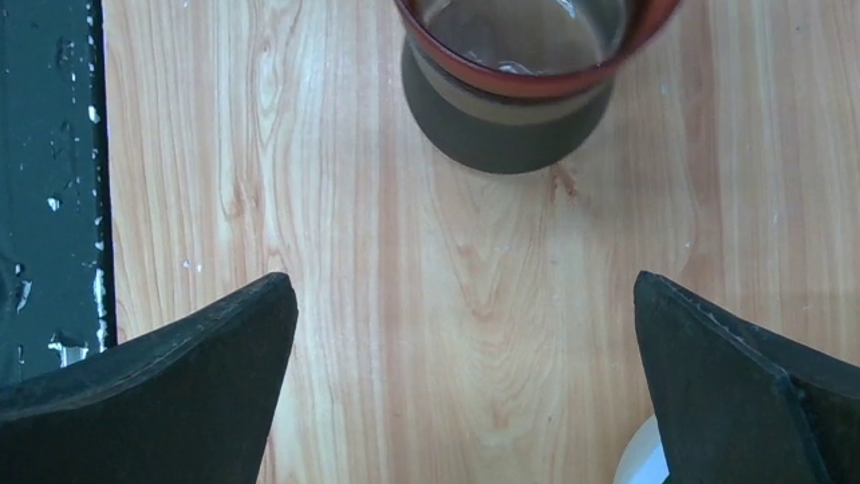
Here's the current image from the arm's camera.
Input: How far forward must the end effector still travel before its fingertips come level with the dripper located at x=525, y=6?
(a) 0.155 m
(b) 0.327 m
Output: a
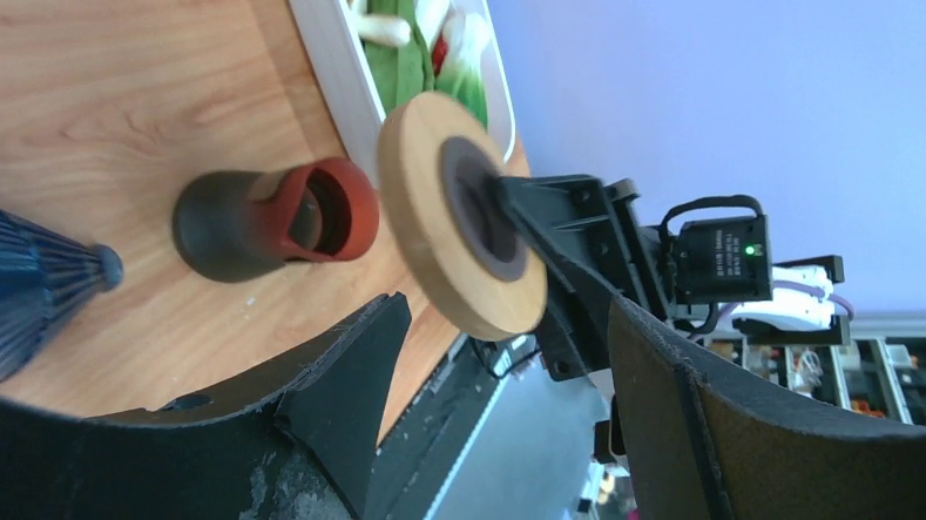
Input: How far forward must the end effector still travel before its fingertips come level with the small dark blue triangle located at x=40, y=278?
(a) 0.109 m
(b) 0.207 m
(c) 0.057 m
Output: c
